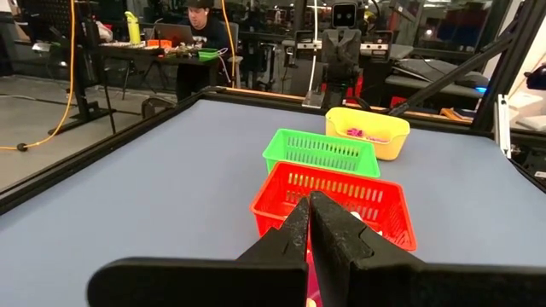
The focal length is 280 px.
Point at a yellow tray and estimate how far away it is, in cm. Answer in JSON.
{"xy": [384, 127], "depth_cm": 57.8}
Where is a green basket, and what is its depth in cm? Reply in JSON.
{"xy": [328, 153], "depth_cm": 45.6}
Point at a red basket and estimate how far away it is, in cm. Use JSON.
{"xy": [370, 196], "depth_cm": 34.2}
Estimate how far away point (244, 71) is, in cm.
346.3
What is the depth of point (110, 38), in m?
2.255
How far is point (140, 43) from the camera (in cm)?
225.0
